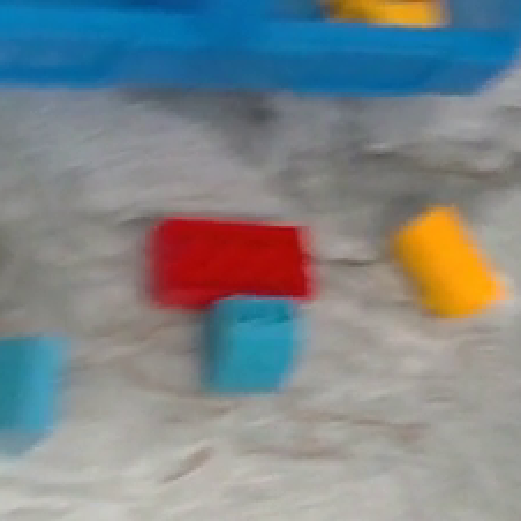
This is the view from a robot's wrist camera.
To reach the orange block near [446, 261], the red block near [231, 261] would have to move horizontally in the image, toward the right.
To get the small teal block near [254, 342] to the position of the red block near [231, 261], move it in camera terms 0.8 cm to the left, 3.1 cm up and 1.4 cm forward.
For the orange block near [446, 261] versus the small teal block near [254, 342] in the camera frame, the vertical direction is up.
